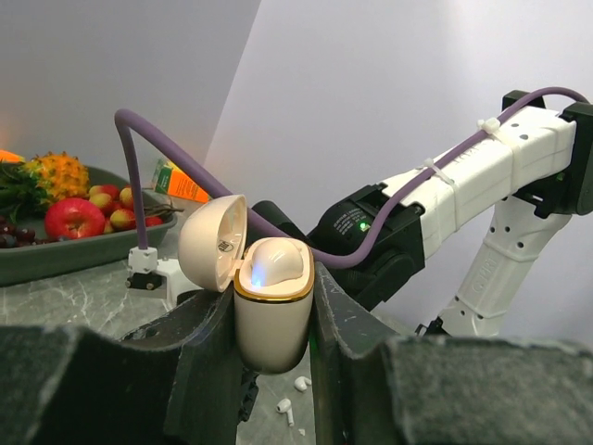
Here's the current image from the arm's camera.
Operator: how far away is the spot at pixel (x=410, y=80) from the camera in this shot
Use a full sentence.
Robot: Along the camera's viewing axis, the spot at pixel (x=410, y=80) is 76 centimeters out.
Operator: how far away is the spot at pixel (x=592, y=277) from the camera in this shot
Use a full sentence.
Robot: Along the camera's viewing axis, the spot at pixel (x=592, y=277) is 65 centimeters out.
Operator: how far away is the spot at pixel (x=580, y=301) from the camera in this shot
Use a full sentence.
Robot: Along the camera's viewing axis, the spot at pixel (x=580, y=301) is 67 centimeters out.
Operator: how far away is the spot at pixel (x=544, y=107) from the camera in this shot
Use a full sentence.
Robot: Along the camera's viewing axis, the spot at pixel (x=544, y=107) is 36 centimeters out.
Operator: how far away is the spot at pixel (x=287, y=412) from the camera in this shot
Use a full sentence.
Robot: Along the camera's viewing axis, the spot at pixel (x=287, y=412) is 43 centimeters out.
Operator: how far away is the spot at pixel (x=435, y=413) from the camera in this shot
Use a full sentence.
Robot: Along the camera's viewing axis, the spot at pixel (x=435, y=413) is 3 centimeters out.
